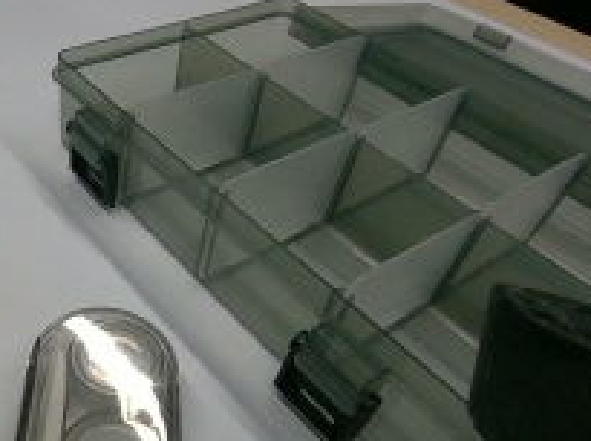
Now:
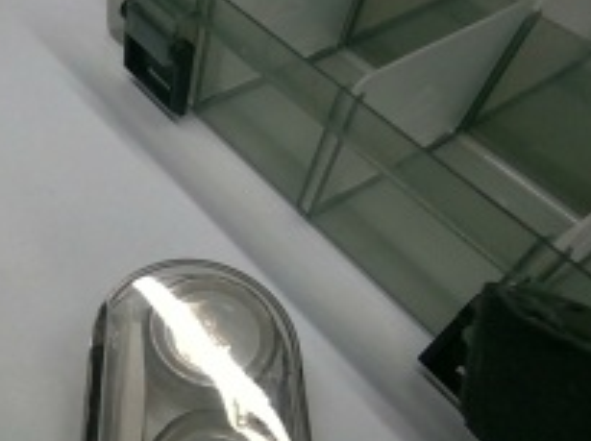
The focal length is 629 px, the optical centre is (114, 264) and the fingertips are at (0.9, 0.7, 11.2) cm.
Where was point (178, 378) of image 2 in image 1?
[89, 389]
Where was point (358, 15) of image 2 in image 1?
[251, 135]
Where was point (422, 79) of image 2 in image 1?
[279, 184]
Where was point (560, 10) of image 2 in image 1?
[381, 136]
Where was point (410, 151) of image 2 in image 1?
[263, 235]
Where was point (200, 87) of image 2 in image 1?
[126, 187]
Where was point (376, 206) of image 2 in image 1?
[253, 277]
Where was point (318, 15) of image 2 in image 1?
[220, 135]
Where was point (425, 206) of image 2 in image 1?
[271, 273]
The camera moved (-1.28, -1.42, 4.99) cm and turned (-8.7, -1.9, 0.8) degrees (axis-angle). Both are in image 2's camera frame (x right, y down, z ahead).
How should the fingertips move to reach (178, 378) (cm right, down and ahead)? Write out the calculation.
In image 1: (89, 389)
Lens distortion: small
Without the rotation = (89, 389) rotated by (8.7, 1.9, -0.8) degrees = (111, 292)
Parallax in y = 292 - 378 = -86 px
Pixels from centre = 292 - 264 = 28 px
Depth = (focal length · move down - pixels from centre · move ahead) / parallax = (629 · (-1.42) - 28 · 4.99) / (-86) = (-893.18 - 139.72) / (-86) = -1032.9 / (-86) = 12.0 cm
Right of the camera = (x - centre x) · depth / focal length = (178 - 114) · 12.0 / 629 = 1.2 cm
Down from the camera = (y - centre y) · depth / focal length = (378 - 264) · 12.0 / 629 = 2.2 cm
Offset = (right, down, depth) - fingertips = (1.2, 2.2, 12.0) - (0.9, 0.7, 11.2) = (0.3, 1.5, 0.8) cm
Between the fingers? maybe
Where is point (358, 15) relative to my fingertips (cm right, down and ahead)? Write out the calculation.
In image 1: (251, 135)
Lens distortion: small
Without the rotation = (251, 135) rotated by (8.7, 1.9, -0.8) degrees = (277, 28)
Parallax in x = 277 - 358 = -81 px
Pixels from centre = 277 - 114 = 163 px
Depth = (focal length · move right - pixels from centre · move ahead) / parallax = (629 · (-1.28) - 163 · 4.99) / (-81) = (-805.12 - 813.37) / (-81) = -1618.49 / (-81) = 20.0 cm
Right of the camera = (x - centre x) · depth / focal length = (358 - 114) · 20.0 / 629 = 7.8 cm
Down from the camera = (y - centre y) · depth / focal length = (15 - 264) · 20.0 / 629 = -7.9 cm
Offset = (right, down, depth) - fingertips = (7.8, -7.9, 20.0) - (0.9, 0.7, 11.2) = (6.9, -8.6, 8.8) cm
Between the fingers? no
